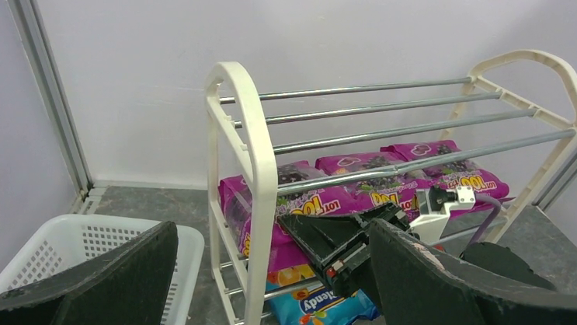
**From the tips of the fingers, how far forward along the approach axis is the magenta bag at <324, 200>? Round it.**
18 centimetres

**Is the magenta bag at <324, 200> located at the right of the gripper, in this picture? Yes or no?**
yes

